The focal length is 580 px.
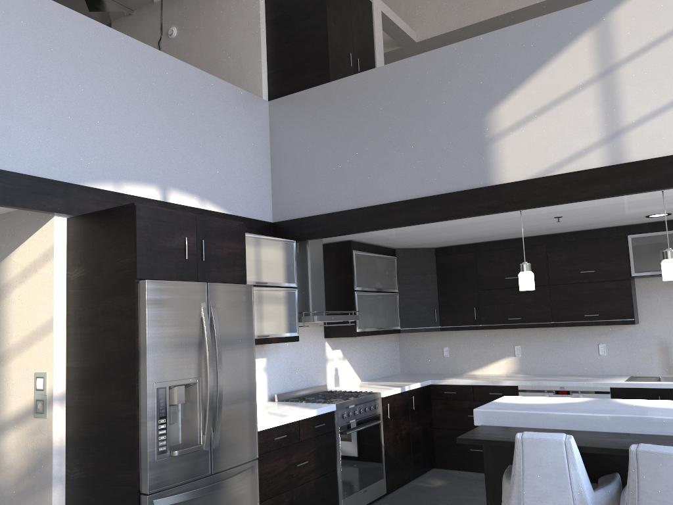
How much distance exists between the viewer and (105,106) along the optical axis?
147 inches

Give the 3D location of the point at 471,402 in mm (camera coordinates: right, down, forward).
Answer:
(1323, 1383, 5708)

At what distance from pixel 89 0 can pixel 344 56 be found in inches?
114

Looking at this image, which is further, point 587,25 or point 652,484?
point 587,25

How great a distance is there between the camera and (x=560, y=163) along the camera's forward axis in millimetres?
3808

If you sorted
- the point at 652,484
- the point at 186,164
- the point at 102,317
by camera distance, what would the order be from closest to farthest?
the point at 652,484, the point at 102,317, the point at 186,164

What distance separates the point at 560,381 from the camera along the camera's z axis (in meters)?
5.32

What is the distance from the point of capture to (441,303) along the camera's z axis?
630cm

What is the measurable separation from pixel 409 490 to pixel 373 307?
1.70m

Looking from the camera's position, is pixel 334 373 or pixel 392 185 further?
pixel 334 373

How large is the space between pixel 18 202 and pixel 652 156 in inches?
145

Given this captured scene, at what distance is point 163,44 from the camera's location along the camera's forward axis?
5.99m

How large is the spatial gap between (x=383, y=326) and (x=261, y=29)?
3.05 metres

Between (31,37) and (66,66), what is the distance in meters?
0.24

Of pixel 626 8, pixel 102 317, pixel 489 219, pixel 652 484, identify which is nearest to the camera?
pixel 652 484

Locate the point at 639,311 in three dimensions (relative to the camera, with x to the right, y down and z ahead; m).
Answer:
(2.90, 0.48, 5.57)

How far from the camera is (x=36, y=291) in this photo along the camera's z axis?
11.3 feet

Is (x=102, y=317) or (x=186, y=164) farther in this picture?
(x=186, y=164)

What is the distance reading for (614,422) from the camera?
3016 mm

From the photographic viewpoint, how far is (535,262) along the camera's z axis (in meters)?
5.80

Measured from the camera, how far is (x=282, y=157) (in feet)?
16.6

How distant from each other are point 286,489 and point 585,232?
366 centimetres

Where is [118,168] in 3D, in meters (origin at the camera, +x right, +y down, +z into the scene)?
(-1.41, -0.61, 3.78)
